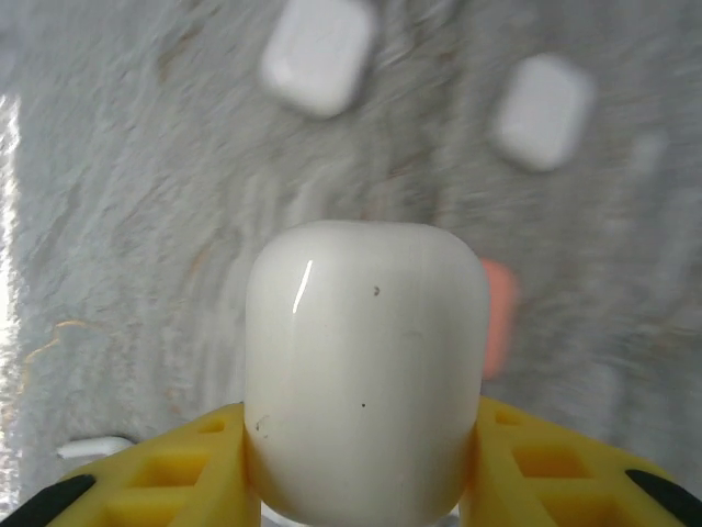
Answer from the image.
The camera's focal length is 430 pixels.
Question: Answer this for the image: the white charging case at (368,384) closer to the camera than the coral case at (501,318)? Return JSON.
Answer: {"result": true}

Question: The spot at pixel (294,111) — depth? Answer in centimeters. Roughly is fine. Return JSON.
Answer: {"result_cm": 21}

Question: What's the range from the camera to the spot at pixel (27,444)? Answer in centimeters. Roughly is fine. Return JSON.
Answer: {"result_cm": 17}

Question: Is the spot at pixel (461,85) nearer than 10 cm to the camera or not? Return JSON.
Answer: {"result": false}

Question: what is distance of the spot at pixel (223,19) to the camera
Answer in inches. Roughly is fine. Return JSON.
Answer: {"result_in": 8}

